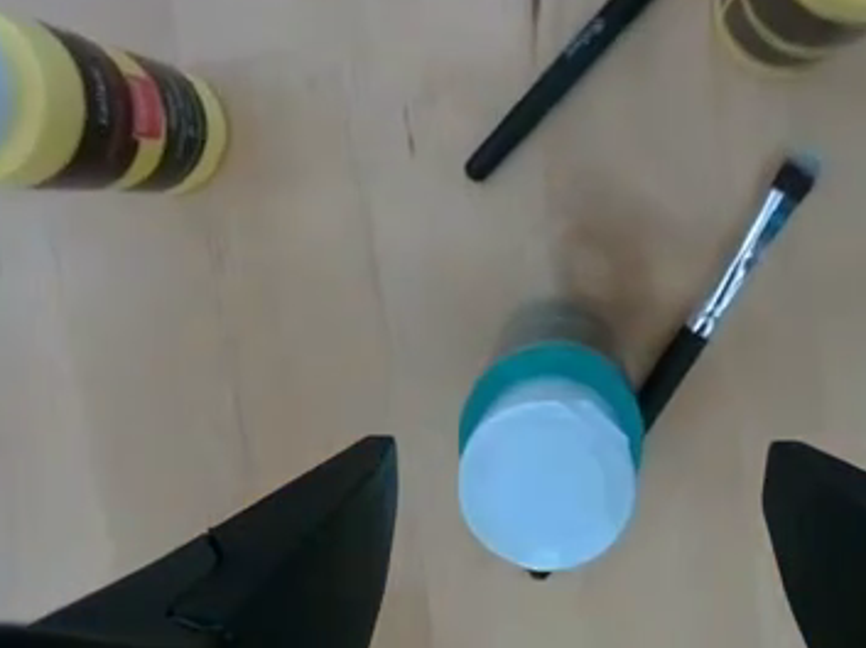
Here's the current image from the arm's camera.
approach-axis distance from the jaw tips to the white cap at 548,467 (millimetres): 9
